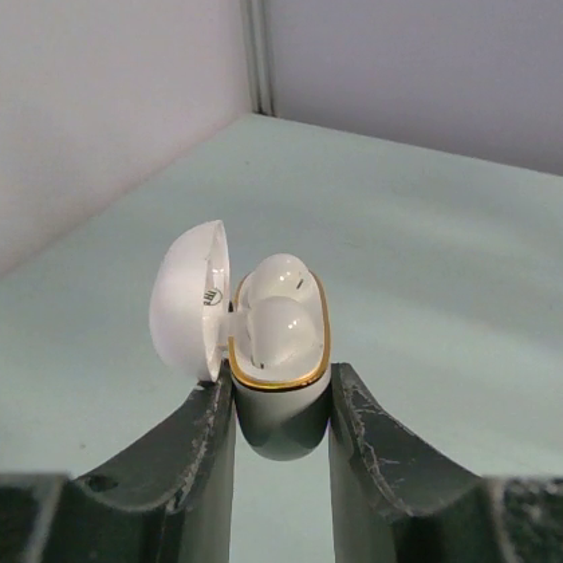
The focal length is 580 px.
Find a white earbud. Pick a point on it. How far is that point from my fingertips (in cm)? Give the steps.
Where the fingertips would meet: at (288, 377), depth ~ 14.9 cm
White earbud: at (284, 337), depth ~ 12.8 cm
Forward = object depth - fingertip depth = 12.8 - 14.9 = -2.1 cm
Right of the fingertips ~ -0.1 cm
Down from the fingertips ~ -1.2 cm
Distance = sqrt(forward**2 + right**2 + down**2) = sqrt((-2.1)**2 + (-0.1)**2 + (-1.2)**2) = 2.4 cm
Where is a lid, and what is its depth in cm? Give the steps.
Position in the image: (189, 288)
Edges: (152, 296), (227, 302)
Size in the image = sqrt((227 - 152)**2 + (302 - 296)**2) = 75 px
Actual size ~ 1.8 cm
Depth = focal length * actual size / size in the image = 580 * 1.8 / 75 = 13.9 cm
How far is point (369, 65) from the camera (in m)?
0.834
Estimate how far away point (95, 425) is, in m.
0.467
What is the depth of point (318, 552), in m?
0.377
